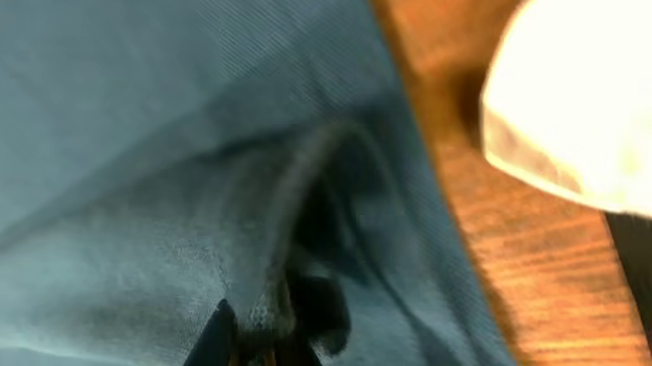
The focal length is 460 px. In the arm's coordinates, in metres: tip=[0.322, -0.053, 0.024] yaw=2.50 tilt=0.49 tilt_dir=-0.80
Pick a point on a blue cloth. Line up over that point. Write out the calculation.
Blue cloth: at (104, 87)
Going straight down, the gripper lands at: (322, 241)
Gap right in the picture ~ -0.077 m
Gap up in the picture ~ 0.033 m
Picture right, in the arm's axes = (cos(yaw), sin(yaw)) = (cos(2.50), sin(2.50)) = (-0.801, 0.598)
Picture up, in the arm's axes = (-sin(yaw), cos(yaw)) = (-0.598, -0.801)
Move = gap right * picture right + gap up * picture up = -0.077 * (-0.801, 0.598) + 0.033 * (-0.598, -0.801) = (0.042, -0.072) m
Goal = tip + move = (0.322, -0.053) + (0.042, -0.072) = (0.364, -0.125) m
Length of the move = sqrt(0.042**2 + (-0.072)**2) = 0.083 m
Already lined up (within 0.02 m)? 0.083 >= 0.02, so no
